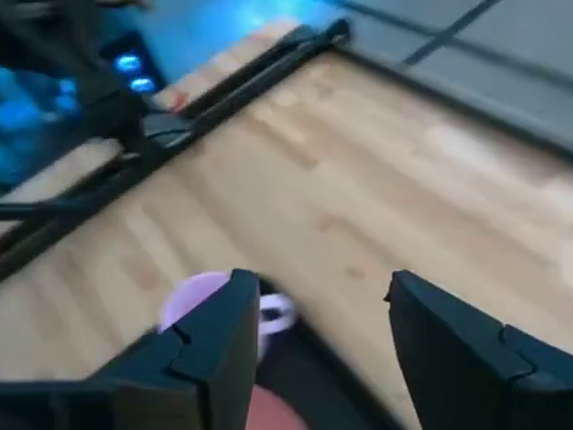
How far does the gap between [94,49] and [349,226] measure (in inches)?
13.75

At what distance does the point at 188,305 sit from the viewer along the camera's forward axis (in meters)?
0.452

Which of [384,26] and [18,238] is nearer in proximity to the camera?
[18,238]

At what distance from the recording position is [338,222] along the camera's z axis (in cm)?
56.9

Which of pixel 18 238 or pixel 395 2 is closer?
pixel 18 238

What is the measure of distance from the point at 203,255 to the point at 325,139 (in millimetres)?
249

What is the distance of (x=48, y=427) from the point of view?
3.3 centimetres

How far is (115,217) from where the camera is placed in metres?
0.678

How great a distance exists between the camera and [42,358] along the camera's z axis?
1.823 feet

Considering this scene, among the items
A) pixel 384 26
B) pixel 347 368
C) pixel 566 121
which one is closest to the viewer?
pixel 347 368

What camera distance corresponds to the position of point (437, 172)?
1.893 ft

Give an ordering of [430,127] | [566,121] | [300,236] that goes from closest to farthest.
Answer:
[300,236] → [430,127] → [566,121]

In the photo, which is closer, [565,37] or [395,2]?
[565,37]

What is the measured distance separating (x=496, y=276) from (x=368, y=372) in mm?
173

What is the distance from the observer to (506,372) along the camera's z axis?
61 millimetres

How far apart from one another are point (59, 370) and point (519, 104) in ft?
6.238

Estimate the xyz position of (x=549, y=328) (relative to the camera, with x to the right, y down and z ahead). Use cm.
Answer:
(25.9, 11.2, 42.9)

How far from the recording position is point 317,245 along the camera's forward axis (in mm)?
555

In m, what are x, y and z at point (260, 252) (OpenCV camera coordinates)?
(-0.033, 0.048, 0.571)

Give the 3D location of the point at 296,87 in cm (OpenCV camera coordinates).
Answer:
(1.7, -21.8, 76.0)

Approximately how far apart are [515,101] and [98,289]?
5.981 feet

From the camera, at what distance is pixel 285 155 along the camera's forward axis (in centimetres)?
66.7

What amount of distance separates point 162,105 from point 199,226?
303 mm
